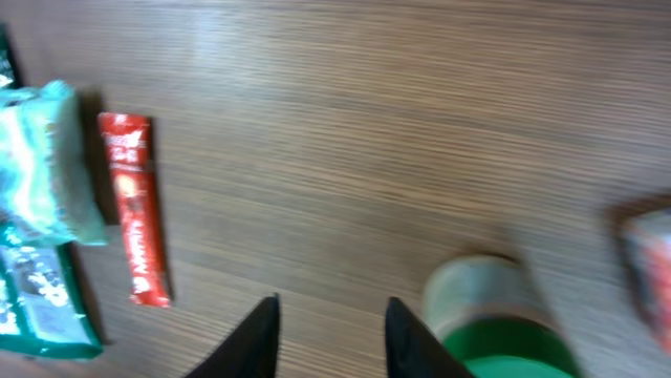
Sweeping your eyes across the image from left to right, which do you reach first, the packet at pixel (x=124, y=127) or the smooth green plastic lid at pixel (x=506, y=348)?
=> the packet
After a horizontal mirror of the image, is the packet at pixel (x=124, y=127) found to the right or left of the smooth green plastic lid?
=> right
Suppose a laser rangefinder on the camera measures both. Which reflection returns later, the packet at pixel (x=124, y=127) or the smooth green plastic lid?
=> the packet
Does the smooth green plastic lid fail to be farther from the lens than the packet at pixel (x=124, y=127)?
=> yes
